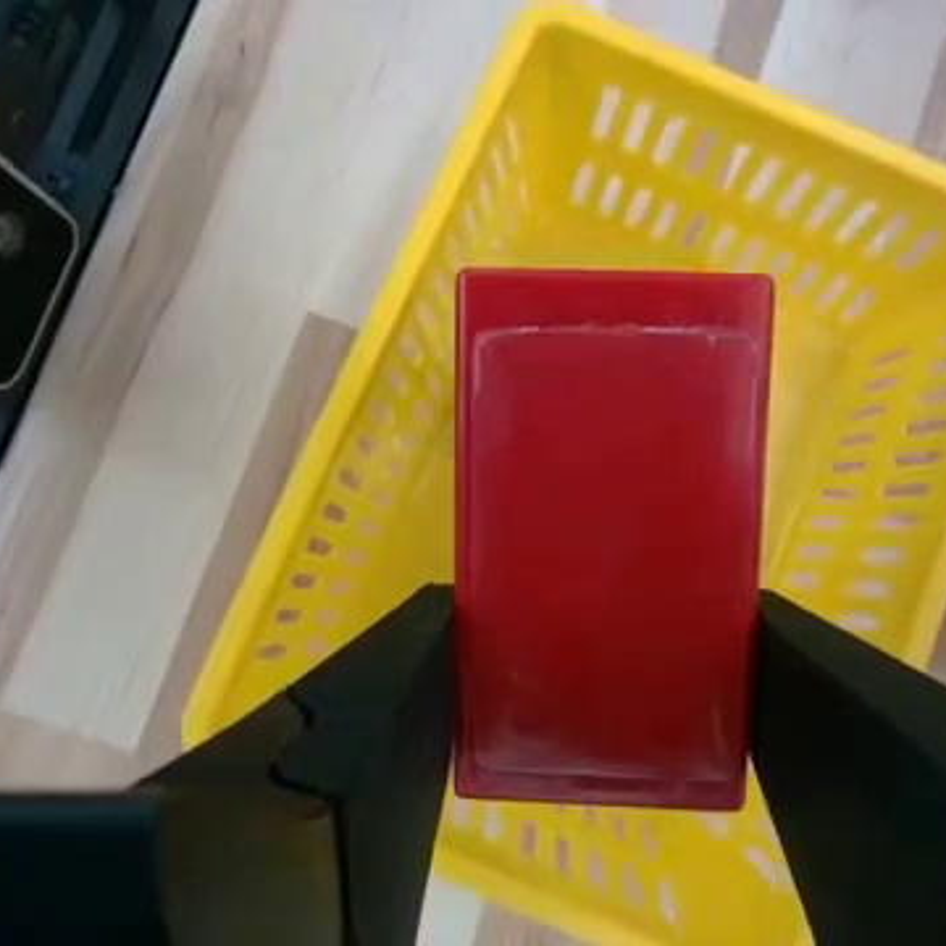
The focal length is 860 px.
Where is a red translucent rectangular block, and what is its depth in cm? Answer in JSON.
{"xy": [613, 358], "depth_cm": 9.1}
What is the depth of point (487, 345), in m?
0.092
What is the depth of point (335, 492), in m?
0.157
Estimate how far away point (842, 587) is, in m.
0.177
